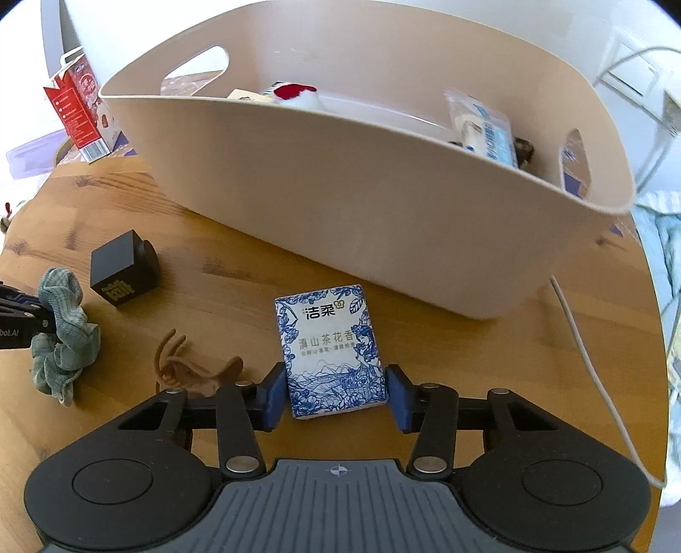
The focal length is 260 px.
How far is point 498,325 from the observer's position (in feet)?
0.52

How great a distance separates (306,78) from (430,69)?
132 millimetres

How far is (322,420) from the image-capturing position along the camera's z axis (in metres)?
0.14

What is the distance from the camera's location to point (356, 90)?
8.65 inches

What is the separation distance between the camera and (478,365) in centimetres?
15.1

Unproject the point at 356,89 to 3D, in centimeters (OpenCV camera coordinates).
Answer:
(1.7, -20.7, 21.9)

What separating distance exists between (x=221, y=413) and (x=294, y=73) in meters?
0.31

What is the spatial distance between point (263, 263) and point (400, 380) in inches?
4.69

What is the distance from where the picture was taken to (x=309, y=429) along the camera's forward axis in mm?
142

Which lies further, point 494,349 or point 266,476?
point 494,349

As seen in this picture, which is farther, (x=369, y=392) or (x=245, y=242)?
(x=245, y=242)

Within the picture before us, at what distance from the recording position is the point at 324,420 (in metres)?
0.14

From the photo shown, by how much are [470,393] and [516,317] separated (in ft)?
0.22

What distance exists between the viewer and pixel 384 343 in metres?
0.16

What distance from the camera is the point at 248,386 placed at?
3.72 inches

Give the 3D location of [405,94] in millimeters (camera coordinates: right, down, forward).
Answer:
(66, -194, 206)

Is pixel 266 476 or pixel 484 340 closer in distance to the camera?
pixel 266 476

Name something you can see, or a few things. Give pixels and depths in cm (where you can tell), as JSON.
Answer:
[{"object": "beige tub", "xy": [362, 204]}, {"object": "tissue pack", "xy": [330, 353], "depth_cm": 13.0}]
